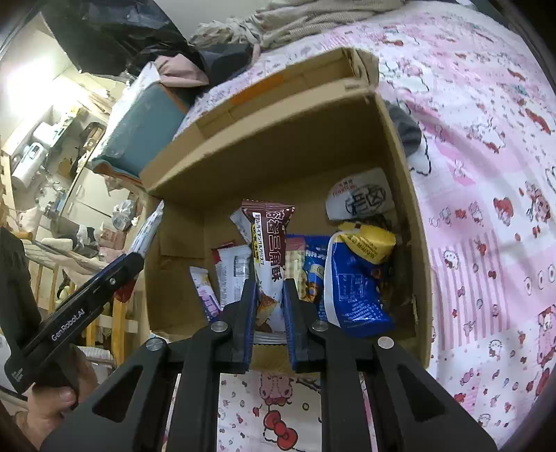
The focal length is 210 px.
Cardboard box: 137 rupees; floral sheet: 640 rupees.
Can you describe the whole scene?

An open cardboard box holding several colourful packets sits on a pink and white floral sheet. A black gripper reaches in from the bottom and left, with a slim packet near its tips. Behind the box are some fabric and a cluttered area with bottles and other items.

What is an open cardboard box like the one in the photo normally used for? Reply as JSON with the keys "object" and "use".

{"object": "cardboard box", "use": "storing or carrying items"}

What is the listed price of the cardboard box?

The cardboard box is listed at 137 rupees.

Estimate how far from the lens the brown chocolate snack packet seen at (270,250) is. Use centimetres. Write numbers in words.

Twelve centimetres.

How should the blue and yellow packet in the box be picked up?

Grip it gently by an edge so that its contents are not crushed.

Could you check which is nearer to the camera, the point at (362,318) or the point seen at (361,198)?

The point at (362,318).

